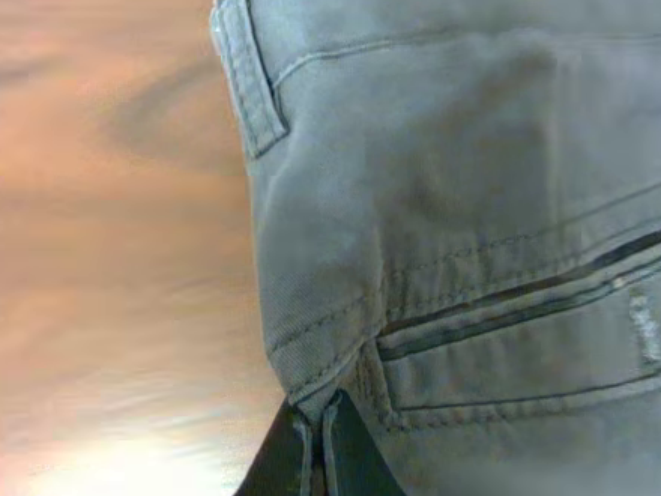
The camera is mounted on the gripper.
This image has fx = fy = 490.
<question>Distance of the welt pocket seen at <558, 284> from the lens in centimeters? No need to be exact.</question>
<answer>17 centimetres</answer>
<question>Distance of the grey shorts seen at <514, 209> from the lens in centimeters? No need to be exact.</question>
<answer>18 centimetres</answer>
<question>Distance of the surface at <328, 445> from the lens in centimeters? No need to be exact.</question>
<answer>7 centimetres</answer>
<question>Distance of the surface at <241, 209> from the lens in centimeters? No need to be exact.</question>
<answer>20 centimetres</answer>
<question>Distance of the surface at <129, 418> from the lens in centimeters? No need to be exact.</question>
<answer>19 centimetres</answer>
<question>Distance of the surface at <181, 388> from the lens in centimeters? No need to be exact.</question>
<answer>19 centimetres</answer>
<question>What is the distance between the camera and the surface at <239, 127> in centimeters? No need to be exact.</question>
<answer>20 centimetres</answer>
<question>From this vantage point, how far off is the surface at <576, 332> in centimeters? No need to be exact.</question>
<answer>17 centimetres</answer>
